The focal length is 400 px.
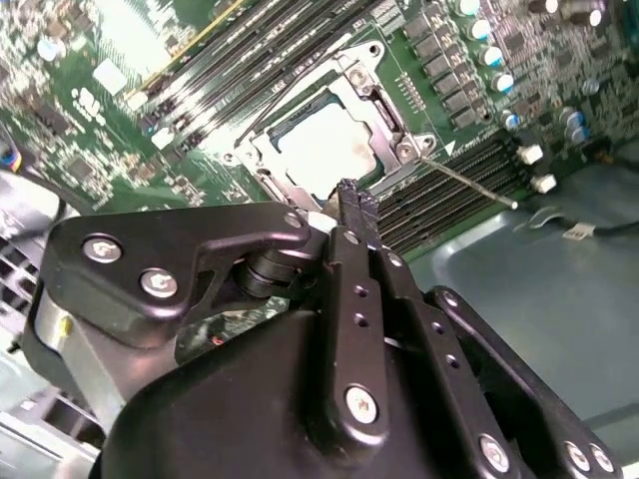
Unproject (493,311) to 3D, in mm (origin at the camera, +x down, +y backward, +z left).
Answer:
(36, -191, -85)

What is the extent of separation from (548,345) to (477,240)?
3.37 inches

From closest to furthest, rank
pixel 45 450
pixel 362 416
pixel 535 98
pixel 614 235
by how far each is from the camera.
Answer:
1. pixel 362 416
2. pixel 614 235
3. pixel 535 98
4. pixel 45 450

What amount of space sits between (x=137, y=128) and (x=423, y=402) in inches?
7.92

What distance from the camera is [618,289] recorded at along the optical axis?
6.39 inches

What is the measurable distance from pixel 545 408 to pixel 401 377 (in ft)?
0.109

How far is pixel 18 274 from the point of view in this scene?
0.250 m

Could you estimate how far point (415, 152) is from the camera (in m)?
0.212

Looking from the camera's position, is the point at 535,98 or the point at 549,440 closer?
the point at 549,440

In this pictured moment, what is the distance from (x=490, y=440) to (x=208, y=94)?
0.190 m

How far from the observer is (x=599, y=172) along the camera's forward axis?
0.212 m

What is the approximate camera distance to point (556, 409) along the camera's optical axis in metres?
0.087

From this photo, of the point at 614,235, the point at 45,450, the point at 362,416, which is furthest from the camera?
the point at 45,450

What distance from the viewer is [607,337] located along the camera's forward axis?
0.151 meters

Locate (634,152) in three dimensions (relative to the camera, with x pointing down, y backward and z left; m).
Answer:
(-0.045, -0.204, -0.165)

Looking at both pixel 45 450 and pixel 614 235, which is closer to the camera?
pixel 614 235

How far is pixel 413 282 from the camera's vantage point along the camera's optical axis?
116 millimetres

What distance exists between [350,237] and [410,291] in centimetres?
2.4

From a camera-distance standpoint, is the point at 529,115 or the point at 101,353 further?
the point at 529,115

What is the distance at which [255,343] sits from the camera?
74 millimetres

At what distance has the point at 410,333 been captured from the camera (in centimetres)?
9.1

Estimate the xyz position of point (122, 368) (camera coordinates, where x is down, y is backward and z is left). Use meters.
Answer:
(0.022, -0.066, 0.033)

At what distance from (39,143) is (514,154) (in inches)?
10.17
